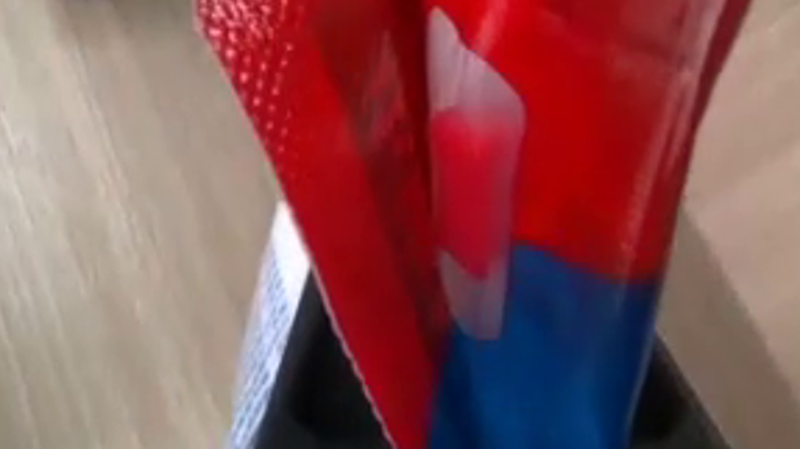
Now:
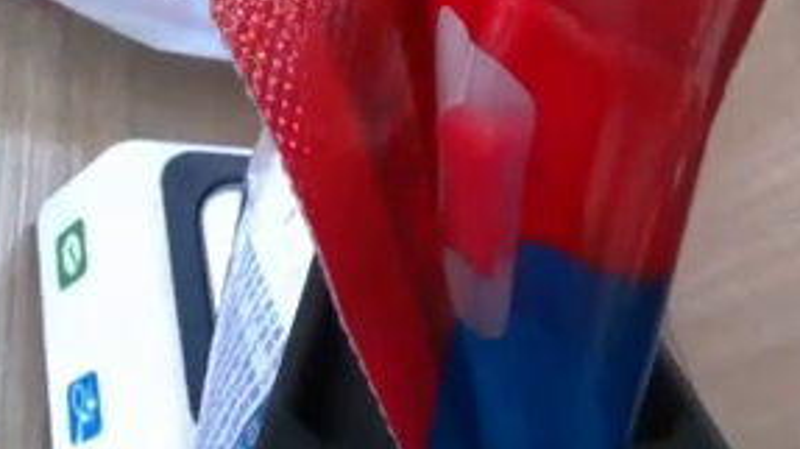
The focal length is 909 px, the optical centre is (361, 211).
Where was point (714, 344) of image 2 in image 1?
out of view
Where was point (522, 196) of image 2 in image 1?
on the gripper
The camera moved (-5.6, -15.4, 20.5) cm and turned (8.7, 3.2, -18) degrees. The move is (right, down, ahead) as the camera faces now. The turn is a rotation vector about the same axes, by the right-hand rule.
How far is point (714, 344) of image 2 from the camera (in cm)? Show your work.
In image 1: out of view, so can't triangulate
Depth ≈ 45.4 cm
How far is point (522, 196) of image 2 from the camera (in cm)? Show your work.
In image 1: it moves with the camera, so can't triangulate
Depth ≈ 6.2 cm
